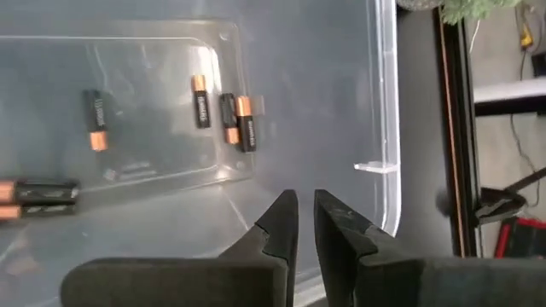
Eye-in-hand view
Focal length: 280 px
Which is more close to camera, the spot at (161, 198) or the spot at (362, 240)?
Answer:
The spot at (362, 240) is nearer the lens.
